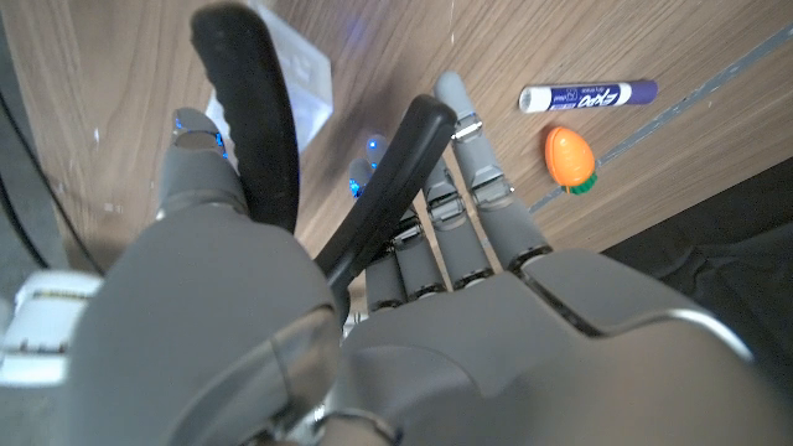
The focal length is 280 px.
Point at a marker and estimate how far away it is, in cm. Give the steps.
Pixel: (589, 96)
Edge pixels: (518, 100), (657, 89)
Apparent size = sqrt((657 - 518)^2 + (100 - 89)^2) = 139 px
Actual size: about 11.9 cm
Depth = focal length * actual size / apparent size = 280 * 11.9 / 139 = 24.0 cm
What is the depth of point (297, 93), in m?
0.15
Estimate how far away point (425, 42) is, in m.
0.19
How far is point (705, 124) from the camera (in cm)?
29.9
